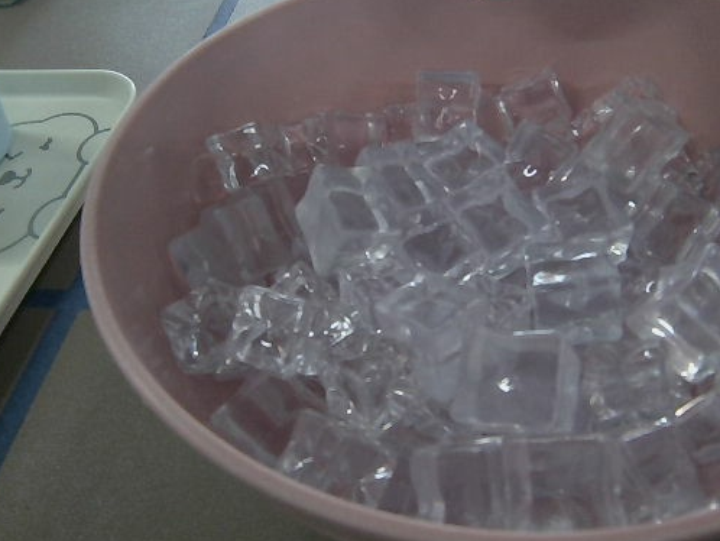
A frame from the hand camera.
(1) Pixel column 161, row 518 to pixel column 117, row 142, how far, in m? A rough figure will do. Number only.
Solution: 0.11
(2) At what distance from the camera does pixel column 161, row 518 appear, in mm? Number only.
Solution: 213
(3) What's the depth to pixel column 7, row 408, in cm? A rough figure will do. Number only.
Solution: 25
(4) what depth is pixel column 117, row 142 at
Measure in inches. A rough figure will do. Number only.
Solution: 7
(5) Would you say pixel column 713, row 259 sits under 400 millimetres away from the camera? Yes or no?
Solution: yes
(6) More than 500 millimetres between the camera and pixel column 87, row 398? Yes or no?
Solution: no
